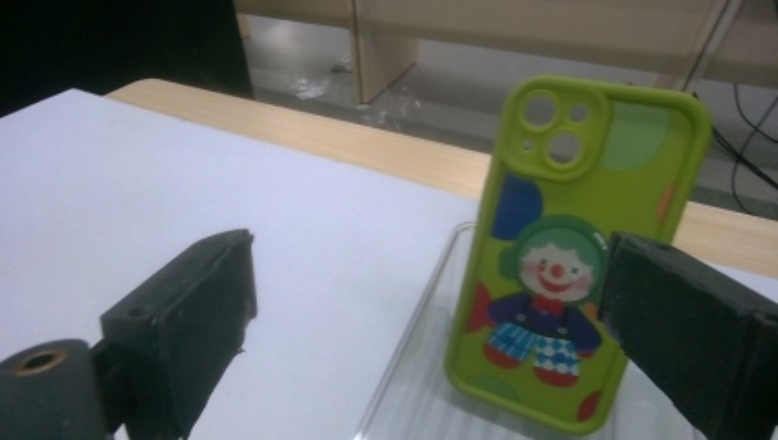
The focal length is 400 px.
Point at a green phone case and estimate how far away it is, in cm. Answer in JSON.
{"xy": [575, 246], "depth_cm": 16.9}
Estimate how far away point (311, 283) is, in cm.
26.6
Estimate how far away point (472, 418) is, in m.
0.20
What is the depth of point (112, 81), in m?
1.07
